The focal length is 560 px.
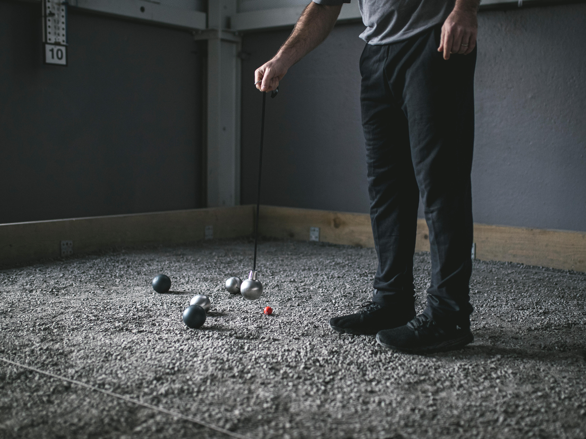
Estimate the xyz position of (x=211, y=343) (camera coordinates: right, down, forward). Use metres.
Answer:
(-0.24, 0.36, 1.65)

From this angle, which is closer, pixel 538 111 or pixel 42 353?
pixel 42 353

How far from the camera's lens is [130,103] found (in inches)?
149

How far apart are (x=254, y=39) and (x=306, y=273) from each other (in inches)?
84.0

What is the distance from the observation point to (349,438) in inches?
43.6

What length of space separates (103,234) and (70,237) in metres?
0.21

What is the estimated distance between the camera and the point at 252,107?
423 centimetres

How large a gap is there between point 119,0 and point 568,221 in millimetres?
2986

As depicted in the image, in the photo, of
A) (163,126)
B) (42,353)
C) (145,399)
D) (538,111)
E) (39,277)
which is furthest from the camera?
(163,126)

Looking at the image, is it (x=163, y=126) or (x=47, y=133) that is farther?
(x=163, y=126)

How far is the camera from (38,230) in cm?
296

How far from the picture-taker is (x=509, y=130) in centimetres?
327

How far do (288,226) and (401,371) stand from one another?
252cm

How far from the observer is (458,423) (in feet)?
3.87

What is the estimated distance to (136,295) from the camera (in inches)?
90.2

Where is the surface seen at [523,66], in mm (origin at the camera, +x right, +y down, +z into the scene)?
(1289, -857, 3180)

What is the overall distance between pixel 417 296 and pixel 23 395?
1.55 m

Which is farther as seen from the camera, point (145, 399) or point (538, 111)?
point (538, 111)

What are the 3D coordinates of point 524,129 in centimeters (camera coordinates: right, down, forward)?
(131, -51, 322)

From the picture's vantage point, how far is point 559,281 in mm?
2689

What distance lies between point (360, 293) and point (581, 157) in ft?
5.09

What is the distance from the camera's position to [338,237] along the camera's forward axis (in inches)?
147

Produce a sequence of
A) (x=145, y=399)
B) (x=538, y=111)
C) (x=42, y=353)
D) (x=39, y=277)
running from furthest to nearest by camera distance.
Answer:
(x=538, y=111), (x=39, y=277), (x=42, y=353), (x=145, y=399)
